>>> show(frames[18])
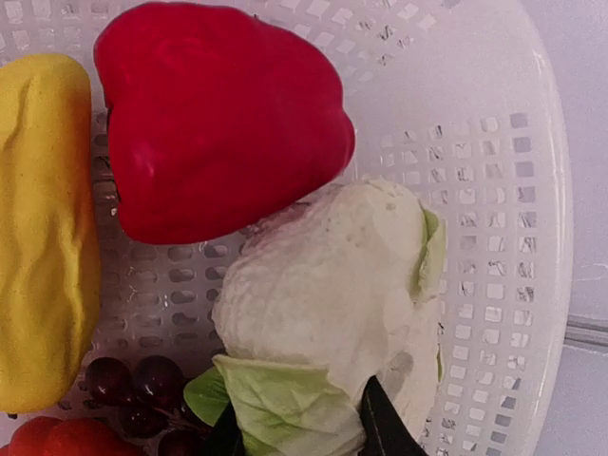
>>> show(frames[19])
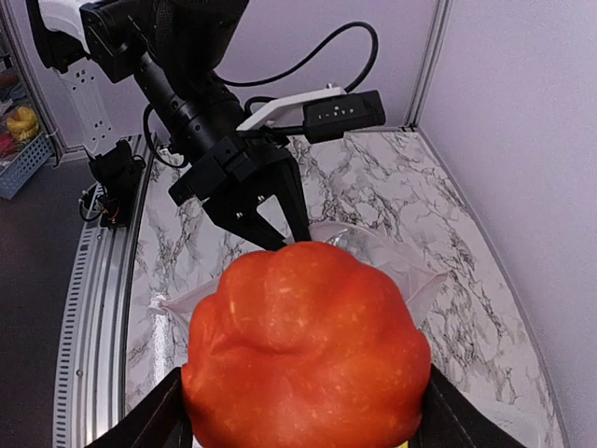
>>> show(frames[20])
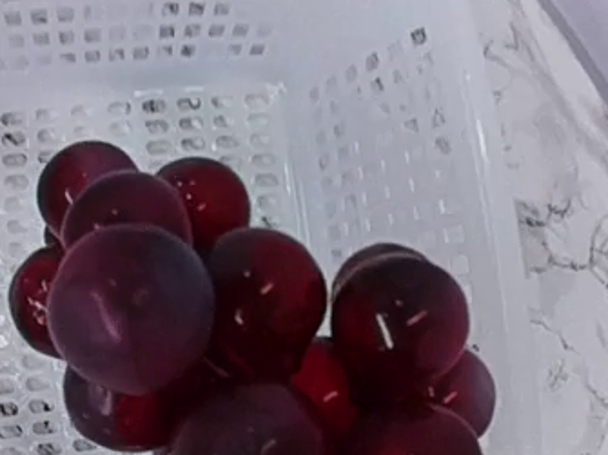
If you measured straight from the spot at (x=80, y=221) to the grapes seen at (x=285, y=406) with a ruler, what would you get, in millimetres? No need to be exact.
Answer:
My estimate is 42 millimeters.
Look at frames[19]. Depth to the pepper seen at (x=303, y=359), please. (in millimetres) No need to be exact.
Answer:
Roughly 71 millimeters.
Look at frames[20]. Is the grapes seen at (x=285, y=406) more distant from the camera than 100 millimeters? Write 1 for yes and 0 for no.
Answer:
0
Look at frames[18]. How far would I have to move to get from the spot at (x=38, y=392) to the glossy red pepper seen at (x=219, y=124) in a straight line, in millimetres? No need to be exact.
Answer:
They're about 96 millimeters apart.
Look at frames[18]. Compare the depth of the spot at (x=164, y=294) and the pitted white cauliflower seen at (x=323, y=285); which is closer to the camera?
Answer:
Should be the pitted white cauliflower seen at (x=323, y=285).
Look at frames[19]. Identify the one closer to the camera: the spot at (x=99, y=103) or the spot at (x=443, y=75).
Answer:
Closer: the spot at (x=99, y=103)
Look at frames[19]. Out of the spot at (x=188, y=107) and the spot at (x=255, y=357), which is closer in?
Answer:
The spot at (x=255, y=357) is nearer.
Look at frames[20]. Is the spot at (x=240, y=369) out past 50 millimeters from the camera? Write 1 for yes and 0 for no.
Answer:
1
